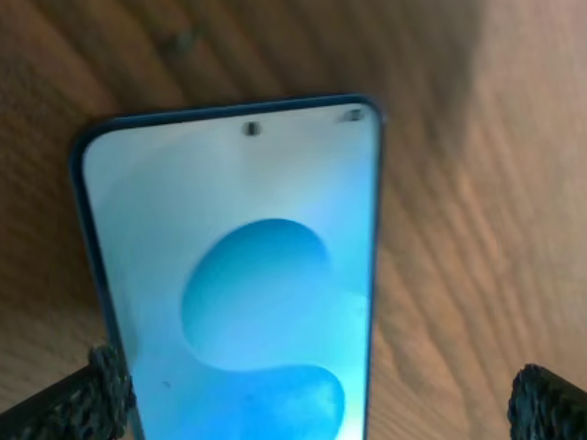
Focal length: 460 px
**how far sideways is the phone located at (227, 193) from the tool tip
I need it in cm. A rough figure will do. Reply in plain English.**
The off-center distance of the phone located at (227, 193) from the gripper centerline is 2 centimeters left.

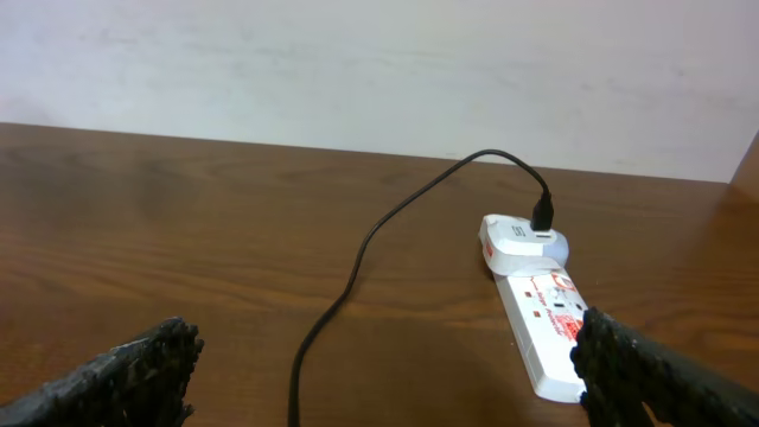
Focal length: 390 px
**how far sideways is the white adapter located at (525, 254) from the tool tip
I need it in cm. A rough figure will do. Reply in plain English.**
The off-center distance of the white adapter located at (525, 254) from the gripper centerline is 13 centimeters right.

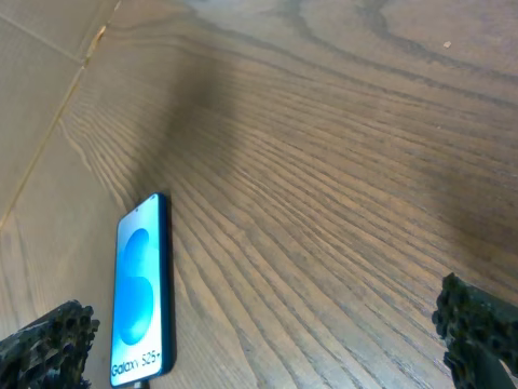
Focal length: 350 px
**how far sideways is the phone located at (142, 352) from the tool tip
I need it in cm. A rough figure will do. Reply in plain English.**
The off-center distance of the phone located at (142, 352) from the gripper centerline is 8 centimeters left.

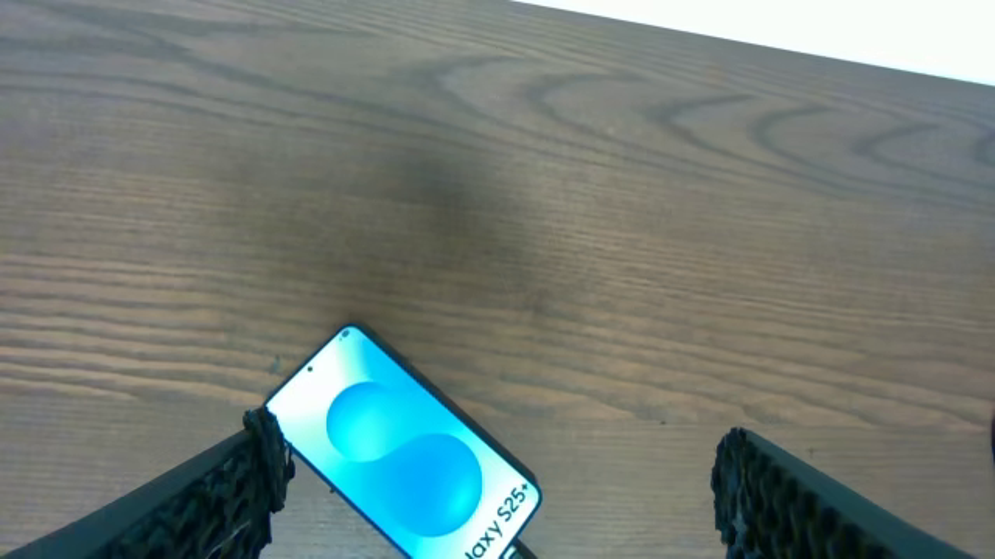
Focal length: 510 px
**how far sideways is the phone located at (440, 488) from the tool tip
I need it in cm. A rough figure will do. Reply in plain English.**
The off-center distance of the phone located at (440, 488) from the gripper centerline is 3 centimeters left.

